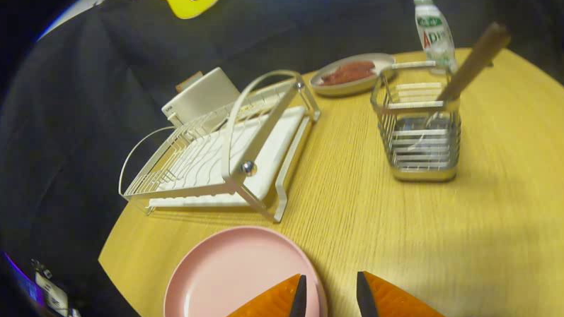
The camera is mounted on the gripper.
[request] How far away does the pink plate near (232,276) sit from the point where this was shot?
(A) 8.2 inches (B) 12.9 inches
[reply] A
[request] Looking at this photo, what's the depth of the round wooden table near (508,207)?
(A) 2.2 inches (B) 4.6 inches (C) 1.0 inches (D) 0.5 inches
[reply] B
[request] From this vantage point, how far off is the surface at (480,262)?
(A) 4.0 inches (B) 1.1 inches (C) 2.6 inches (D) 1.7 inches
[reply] A
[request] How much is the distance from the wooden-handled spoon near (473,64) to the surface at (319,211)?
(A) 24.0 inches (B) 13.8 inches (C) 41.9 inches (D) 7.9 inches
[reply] D
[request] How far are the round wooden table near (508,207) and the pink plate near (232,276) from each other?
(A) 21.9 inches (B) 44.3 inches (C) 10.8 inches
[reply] C
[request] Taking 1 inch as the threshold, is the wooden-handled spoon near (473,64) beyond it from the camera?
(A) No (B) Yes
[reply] B
